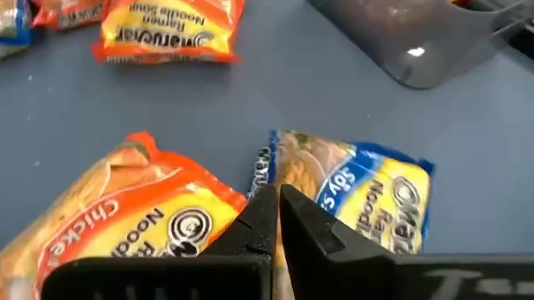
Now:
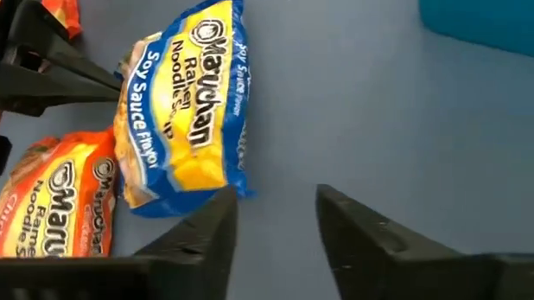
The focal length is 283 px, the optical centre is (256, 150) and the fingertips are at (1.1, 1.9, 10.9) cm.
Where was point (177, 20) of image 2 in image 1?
[365, 147]
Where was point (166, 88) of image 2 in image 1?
[350, 220]
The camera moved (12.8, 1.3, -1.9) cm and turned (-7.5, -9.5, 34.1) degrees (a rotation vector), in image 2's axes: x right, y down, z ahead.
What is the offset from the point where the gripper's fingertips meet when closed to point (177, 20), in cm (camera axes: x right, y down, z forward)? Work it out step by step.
Match in image 1: (365, 147)
Lens distortion: small
With the camera's turn undone = (365, 147) rotated by (7.5, 9.5, -34.1) degrees = (389, 28)
Shift in x = 389 - 177 = 212 px
Pixels from centre = 389 - 256 = 133 px
Depth = (focal length * move right - pixels from centre * move ahead) / shift = (283 * 12.8 - 133 * (-1.9)) / 212 = (3622.4 - (-252.7)) / 212 = 3875.1 / 212 = 18.3 cm
Right of the camera = (x - centre x) * depth / focal length = (177 - 256) * 18.3 / 283 = -5.1 cm
Down from the camera = (y - centre y) * depth / focal length = (20 - 150) * 18.3 / 283 = -8.4 cm
From the fingertips = (right, down, depth) - fingertips = (-5.1, -8.4, 18.3) - (1.1, 1.9, 10.9) = (-6.2, -10.3, 7.4) cm
Between the fingers? no
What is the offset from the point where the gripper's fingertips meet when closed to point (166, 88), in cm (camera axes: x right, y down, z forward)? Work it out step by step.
Match in image 1: (350, 220)
Lens distortion: small
With the camera's turn undone = (350, 220) rotated by (7.5, 9.5, -34.1) degrees = (416, 105)
Shift in x = 416 - 166 = 250 px
Pixels from centre = 416 - 256 = 160 px
Depth = (focal length * move right - pixels from centre * move ahead) / shift = (283 * 12.8 - 160 * (-1.9)) / 250 = (3622.4 - (-304)) / 250 = 3926.4 / 250 = 15.7 cm
Right of the camera = (x - centre x) * depth / focal length = (166 - 256) * 15.7 / 283 = -5.0 cm
Down from the camera = (y - centre y) * depth / focal length = (88 - 150) * 15.7 / 283 = -3.4 cm
From the fingertips = (right, down, depth) - fingertips = (-5.0, -3.4, 15.7) - (1.1, 1.9, 10.9) = (-6.1, -5.3, 4.8) cm
Between the fingers? no
